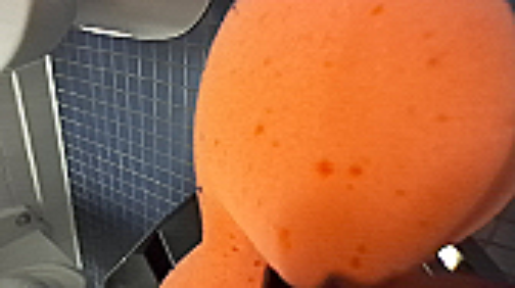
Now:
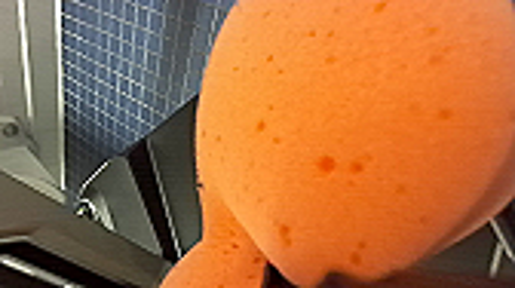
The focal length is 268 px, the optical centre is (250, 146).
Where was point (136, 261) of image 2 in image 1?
out of view
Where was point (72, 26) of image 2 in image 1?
[69, 112]
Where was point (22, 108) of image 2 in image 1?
[31, 194]
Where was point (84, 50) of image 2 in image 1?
[83, 133]
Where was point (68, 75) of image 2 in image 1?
[70, 155]
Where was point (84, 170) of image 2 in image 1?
[96, 240]
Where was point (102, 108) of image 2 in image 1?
[109, 184]
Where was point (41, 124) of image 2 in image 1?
[50, 204]
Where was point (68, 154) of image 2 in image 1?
[80, 228]
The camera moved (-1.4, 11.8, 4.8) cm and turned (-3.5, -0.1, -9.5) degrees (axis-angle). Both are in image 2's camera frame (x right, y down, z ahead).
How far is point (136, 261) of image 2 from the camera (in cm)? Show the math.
Match in image 1: out of view, so can't triangulate
Depth ≈ 25.0 cm
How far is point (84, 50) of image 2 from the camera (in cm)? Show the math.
Match in image 1: (83, 133)
Lens distortion: small
Corrected for the turn = (83, 133) rotated by (3.5, 0.1, 9.5) degrees = (88, 89)
Disparity in y = 89 - 50 = 39 px
Pixels from centre = 89 - 146 = -57 px
Depth = (focal length × move down - pixels from centre × move ahead) / disparity = (268 × 11.8 - (-57) × 4.8) / 39 = (3162.4 - (-273.6)) / 39 = 3436 / 39 = 88.1 cm
